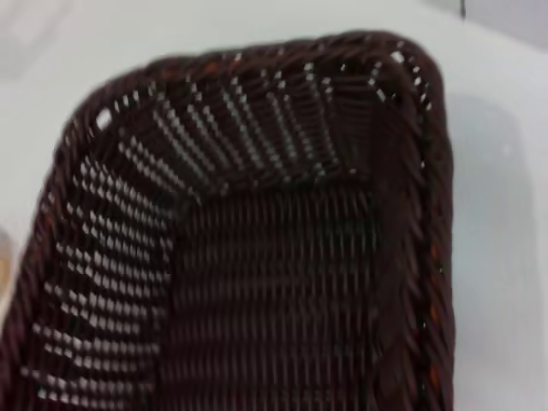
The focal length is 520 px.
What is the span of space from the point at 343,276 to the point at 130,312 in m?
0.142

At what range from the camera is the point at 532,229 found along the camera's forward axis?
31.5 cm

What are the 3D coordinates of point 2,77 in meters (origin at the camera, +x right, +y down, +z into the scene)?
(-0.279, -0.130, 0.528)

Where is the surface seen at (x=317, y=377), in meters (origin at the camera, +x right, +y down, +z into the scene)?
(0.022, 0.101, 0.307)

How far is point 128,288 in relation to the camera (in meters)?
0.344

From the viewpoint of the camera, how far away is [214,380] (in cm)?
32.5

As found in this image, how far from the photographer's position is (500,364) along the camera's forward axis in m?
0.293

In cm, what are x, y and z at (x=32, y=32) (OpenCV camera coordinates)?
(-25.3, -17.9, 53.7)

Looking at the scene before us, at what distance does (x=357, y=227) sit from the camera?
1.092 feet

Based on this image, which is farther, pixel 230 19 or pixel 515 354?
pixel 230 19

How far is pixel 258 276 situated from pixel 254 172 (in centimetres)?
7.4

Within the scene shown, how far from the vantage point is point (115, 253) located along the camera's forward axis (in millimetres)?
341

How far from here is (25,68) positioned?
52.0cm

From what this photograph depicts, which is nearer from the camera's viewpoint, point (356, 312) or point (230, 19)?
point (356, 312)

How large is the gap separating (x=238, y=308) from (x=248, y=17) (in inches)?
9.65

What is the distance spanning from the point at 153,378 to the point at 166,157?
0.147 metres

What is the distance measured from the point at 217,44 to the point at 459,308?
0.928 feet

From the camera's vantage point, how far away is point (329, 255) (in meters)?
0.332

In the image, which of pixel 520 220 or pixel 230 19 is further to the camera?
pixel 230 19

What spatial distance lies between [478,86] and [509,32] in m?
0.045

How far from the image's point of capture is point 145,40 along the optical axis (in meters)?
0.471
